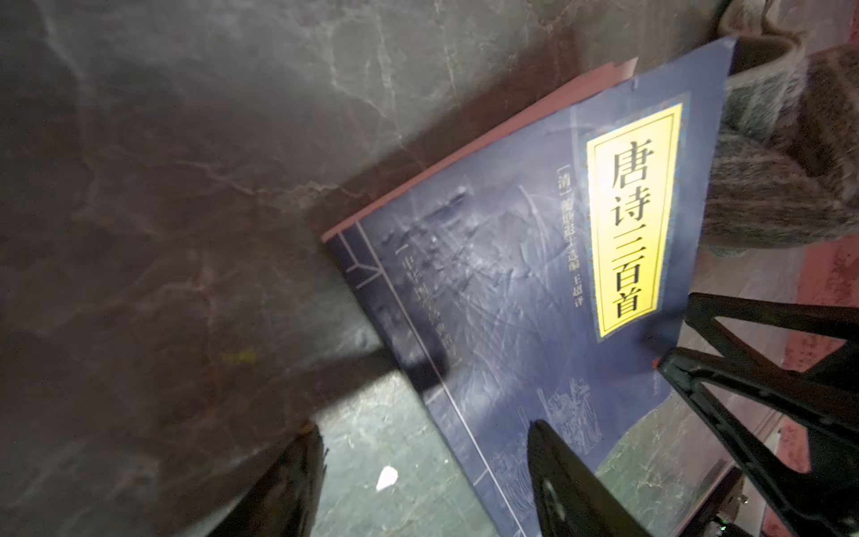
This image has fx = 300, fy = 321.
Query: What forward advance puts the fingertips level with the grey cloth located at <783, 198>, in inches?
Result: ~4.2 inches
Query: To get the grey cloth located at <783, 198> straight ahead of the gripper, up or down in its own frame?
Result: up
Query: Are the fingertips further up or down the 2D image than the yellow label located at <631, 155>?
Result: down
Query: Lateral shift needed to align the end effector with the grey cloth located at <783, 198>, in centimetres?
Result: right 20.2 centimetres
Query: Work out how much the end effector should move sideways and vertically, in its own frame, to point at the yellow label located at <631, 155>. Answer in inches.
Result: right 2.8 inches, then up 2.9 inches
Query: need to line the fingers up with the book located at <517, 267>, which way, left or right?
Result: right
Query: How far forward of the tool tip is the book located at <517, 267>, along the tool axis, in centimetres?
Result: ~3.8 centimetres
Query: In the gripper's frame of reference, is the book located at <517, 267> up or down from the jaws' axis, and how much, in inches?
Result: up 1.5 inches
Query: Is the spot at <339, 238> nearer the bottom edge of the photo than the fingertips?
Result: no
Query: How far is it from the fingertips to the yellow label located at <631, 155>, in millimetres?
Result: ~112 millimetres
